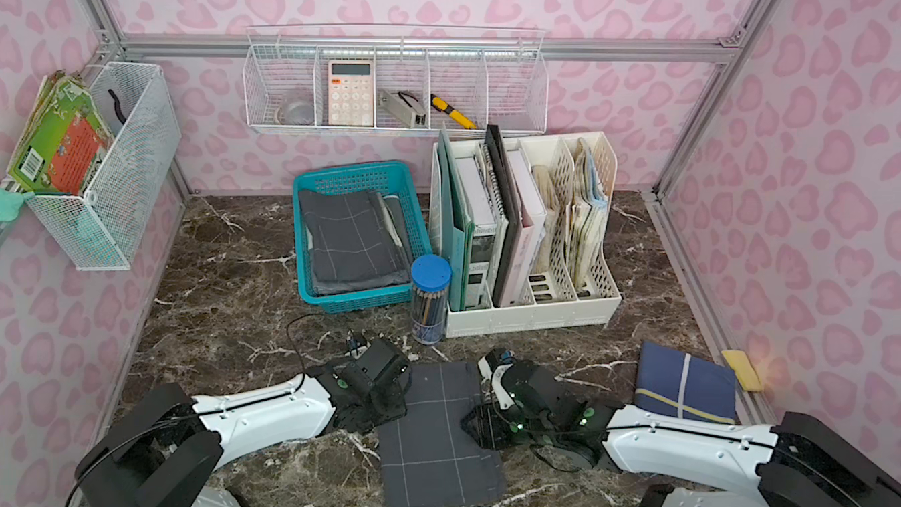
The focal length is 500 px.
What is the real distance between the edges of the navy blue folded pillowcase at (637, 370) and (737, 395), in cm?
17.0
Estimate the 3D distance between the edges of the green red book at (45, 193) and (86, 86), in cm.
17.0
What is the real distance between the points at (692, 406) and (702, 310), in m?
0.24
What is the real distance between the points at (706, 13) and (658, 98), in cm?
18.8
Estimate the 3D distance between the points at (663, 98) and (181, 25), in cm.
100.5
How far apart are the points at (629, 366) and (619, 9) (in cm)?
66.9
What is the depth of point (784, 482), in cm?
43.2
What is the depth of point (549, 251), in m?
1.01
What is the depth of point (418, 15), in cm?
94.5
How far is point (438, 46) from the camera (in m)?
0.96
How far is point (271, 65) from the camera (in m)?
0.98
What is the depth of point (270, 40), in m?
0.95
